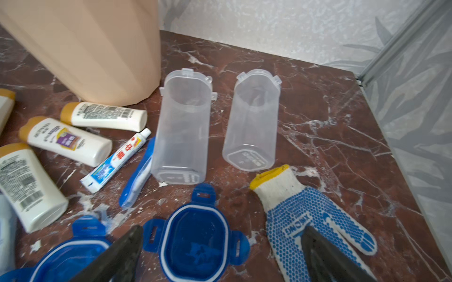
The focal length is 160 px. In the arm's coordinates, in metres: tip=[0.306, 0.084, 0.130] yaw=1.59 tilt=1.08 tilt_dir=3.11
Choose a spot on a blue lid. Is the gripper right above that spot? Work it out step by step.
Blue lid: at (195, 244)
Spot straight below the gripper: (212, 247)
Error right in the image ≈ -0.020 m
Error up in the image ≈ 0.002 m
Image right, in the arm's axes = (cos(yaw), sin(yaw)) = (cos(1.59), sin(1.59)) = (-0.019, 1.000)
Image up, in the arm's axes = (-sin(yaw), cos(yaw)) = (-1.000, -0.019)
Move = error right × image right + error up × image up = -0.020 × (-0.019, 1.000) + 0.002 × (-1.000, -0.019) = (-0.002, -0.020) m
Goal = tip + move = (0.306, 0.084) + (-0.002, -0.020) = (0.304, 0.064) m
Length of the move = √((-0.002)² + (-0.020)²) = 0.02010 m
Lined up (within 0.02 m)? 0.02010 ≥ 0.02, so no
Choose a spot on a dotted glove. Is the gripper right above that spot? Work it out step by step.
Dotted glove: at (305, 212)
Spot straight below the gripper: (212, 247)
Error right in the image ≈ 0.132 m
Error up in the image ≈ 0.041 m
Image right, in the arm's axes = (cos(yaw), sin(yaw)) = (cos(1.59), sin(1.59)) = (-0.019, 1.000)
Image up, in the arm's axes = (-sin(yaw), cos(yaw)) = (-1.000, -0.019)
Move = error right × image right + error up × image up = 0.132 × (-0.019, 1.000) + 0.041 × (-1.000, -0.019) = (-0.044, 0.131) m
Goal = tip + move = (0.306, 0.084) + (-0.044, 0.131) = (0.262, 0.215) m
Length of the move = √((-0.044)² + 0.131²) = 0.138 m
Lined up (within 0.02 m)? 0.138 ≥ 0.02, so no
